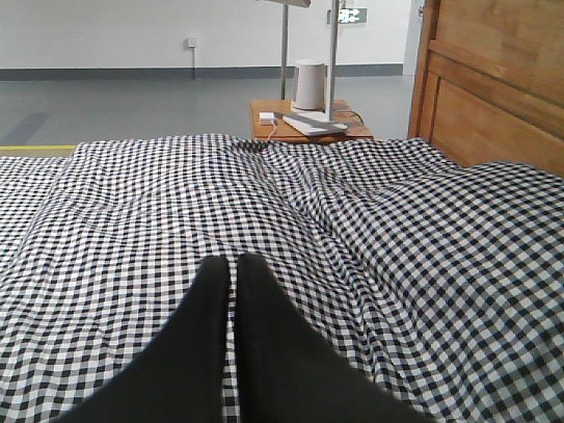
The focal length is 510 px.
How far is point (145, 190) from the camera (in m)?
1.151
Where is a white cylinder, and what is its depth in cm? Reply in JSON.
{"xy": [310, 84], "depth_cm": 191.2}
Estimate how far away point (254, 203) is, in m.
1.033
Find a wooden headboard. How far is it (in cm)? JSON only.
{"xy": [491, 55], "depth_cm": 114.0}
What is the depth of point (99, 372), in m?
0.609
